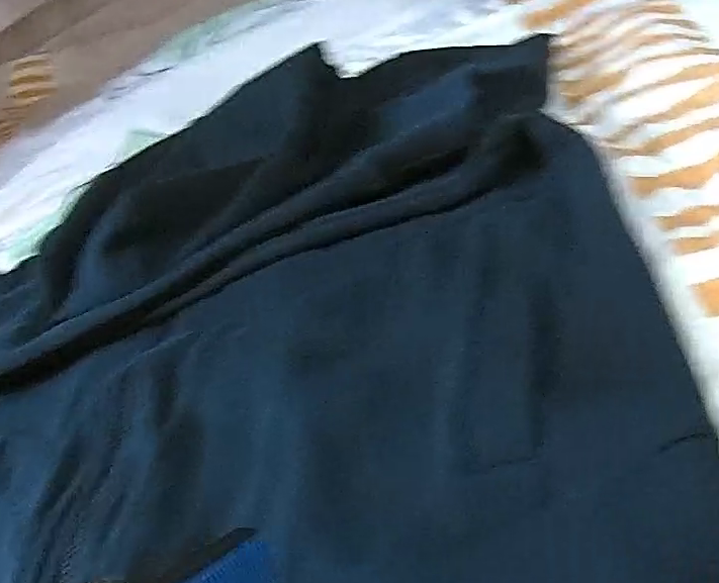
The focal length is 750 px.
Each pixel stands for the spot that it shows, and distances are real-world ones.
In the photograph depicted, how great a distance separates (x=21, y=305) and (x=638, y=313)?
38.8 centimetres

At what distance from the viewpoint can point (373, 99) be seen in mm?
452

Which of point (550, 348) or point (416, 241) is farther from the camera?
point (416, 241)

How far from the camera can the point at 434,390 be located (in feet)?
0.73

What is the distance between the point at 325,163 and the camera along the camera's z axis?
386 millimetres

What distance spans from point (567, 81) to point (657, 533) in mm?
306

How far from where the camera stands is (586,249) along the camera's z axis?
24.7 cm

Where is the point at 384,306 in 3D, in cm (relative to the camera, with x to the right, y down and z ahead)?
(0.9, 0.5, 27.4)

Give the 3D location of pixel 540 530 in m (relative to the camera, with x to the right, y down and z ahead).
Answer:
(0.041, 0.055, 0.164)

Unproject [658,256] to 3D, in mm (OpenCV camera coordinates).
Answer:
(99, -13, 236)

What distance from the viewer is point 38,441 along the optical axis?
1.092 feet

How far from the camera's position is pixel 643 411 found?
0.578 feet

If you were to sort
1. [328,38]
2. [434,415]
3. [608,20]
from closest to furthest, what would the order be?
1. [434,415]
2. [608,20]
3. [328,38]

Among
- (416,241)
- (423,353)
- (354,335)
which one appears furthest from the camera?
(416,241)

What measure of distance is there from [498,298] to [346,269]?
0.284 ft

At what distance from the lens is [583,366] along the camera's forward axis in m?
0.20

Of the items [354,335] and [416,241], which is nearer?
[354,335]

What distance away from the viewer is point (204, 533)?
0.22 m

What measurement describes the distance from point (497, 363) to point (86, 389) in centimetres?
21.5

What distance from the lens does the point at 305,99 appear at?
410 millimetres

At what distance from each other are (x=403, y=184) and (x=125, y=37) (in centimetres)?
101.5

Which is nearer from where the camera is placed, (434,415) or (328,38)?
(434,415)

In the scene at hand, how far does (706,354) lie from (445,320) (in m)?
0.09
